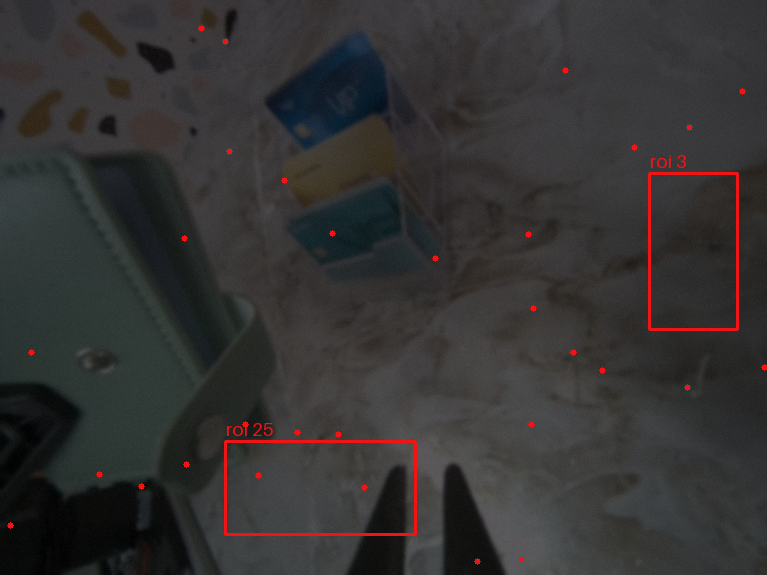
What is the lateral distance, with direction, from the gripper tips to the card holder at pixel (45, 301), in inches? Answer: Estimate: 3.8 inches to the left.
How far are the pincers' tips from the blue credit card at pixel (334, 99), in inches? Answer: I'd put it at 8.1 inches.
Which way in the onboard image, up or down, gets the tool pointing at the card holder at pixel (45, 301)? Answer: Go up.
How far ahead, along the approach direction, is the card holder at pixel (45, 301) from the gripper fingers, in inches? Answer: About 0.7 inches.
